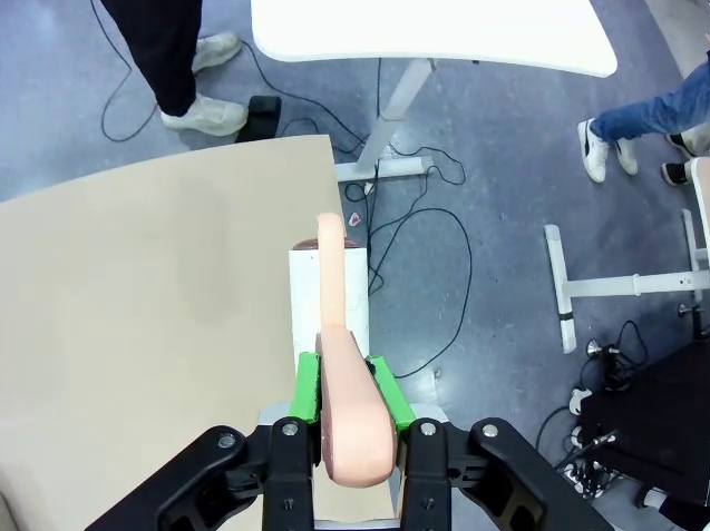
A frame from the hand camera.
the surface at <635, 224> z-depth (feet) = 5.3
sensor-to-surface at <618, 342> distance (feet) = 5.0
the surface at <31, 246> depth (feet) = 1.2
farther of the surface at <266, 58> and the surface at <134, 25> = surface at <266, 58>
camera range to the surface at <322, 90> (feet) = 4.6
